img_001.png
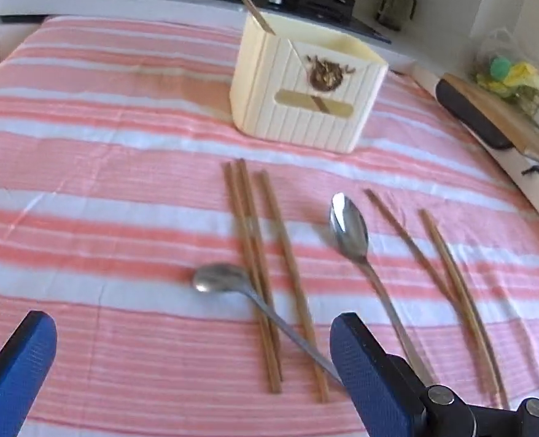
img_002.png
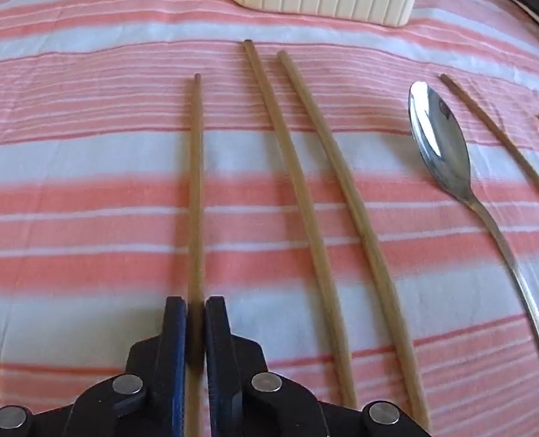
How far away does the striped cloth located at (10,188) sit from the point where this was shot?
5.3 in.

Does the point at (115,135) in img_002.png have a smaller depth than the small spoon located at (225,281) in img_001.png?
Yep.

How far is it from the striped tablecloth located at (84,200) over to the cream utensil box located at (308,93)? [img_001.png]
10.3 in.

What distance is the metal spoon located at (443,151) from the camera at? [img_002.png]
7.0 in.

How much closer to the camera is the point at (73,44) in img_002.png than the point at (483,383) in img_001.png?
2.6 in.

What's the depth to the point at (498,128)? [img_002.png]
8.8 in.

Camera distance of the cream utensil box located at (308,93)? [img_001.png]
15.9 in.

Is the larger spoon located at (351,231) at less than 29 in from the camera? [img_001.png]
Yep.

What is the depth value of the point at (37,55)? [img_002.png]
7.5 in.

